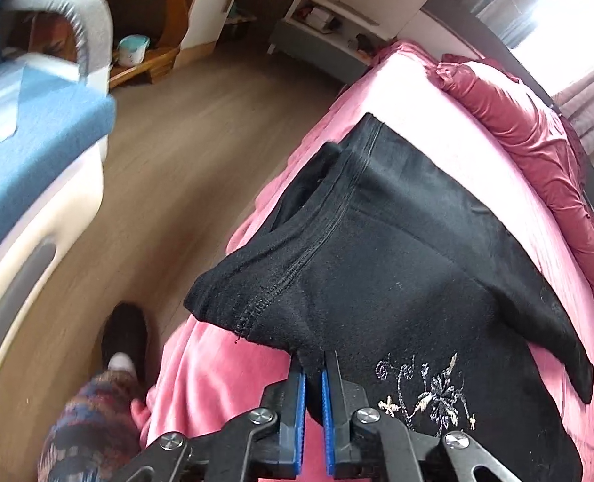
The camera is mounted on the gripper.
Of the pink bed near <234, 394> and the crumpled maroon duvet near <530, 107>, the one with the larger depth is the crumpled maroon duvet.
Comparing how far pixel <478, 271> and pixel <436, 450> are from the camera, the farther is pixel <478, 271>.
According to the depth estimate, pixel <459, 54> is 118 cm from the camera.
